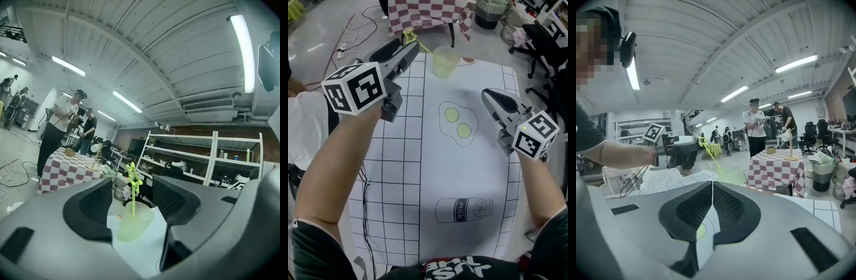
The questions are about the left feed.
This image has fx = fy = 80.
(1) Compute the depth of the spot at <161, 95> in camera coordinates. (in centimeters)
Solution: 237.5 centimeters
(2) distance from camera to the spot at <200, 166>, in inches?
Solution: 77.4 inches
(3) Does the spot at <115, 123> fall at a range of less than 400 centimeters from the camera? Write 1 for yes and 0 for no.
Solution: 0
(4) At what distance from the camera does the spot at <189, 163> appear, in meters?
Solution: 2.208 meters
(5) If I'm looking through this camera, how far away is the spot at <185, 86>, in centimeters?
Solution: 173.8 centimeters
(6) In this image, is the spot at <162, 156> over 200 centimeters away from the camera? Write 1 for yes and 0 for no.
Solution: 1
